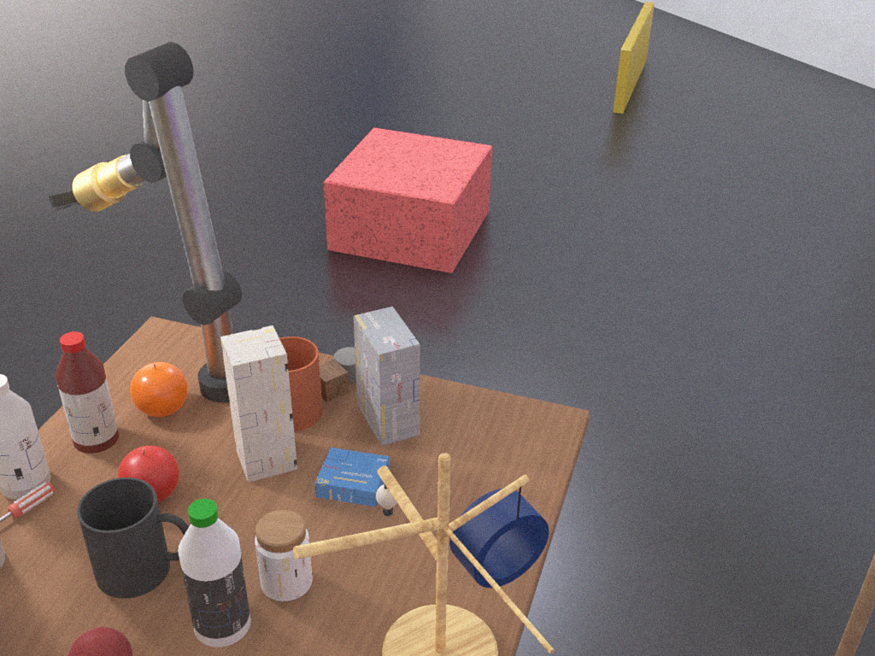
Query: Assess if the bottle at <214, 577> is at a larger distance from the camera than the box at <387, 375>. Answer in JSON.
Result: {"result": false}
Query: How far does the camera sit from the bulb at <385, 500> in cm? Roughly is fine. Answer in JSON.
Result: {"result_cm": 112}
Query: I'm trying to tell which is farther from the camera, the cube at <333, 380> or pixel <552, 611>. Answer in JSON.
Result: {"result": "pixel <552, 611>"}
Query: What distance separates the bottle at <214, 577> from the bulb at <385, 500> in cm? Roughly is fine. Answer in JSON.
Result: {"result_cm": 20}
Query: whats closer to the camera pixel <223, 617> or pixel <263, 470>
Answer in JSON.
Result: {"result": "pixel <223, 617>"}
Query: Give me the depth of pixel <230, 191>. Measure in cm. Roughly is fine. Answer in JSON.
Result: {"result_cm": 341}
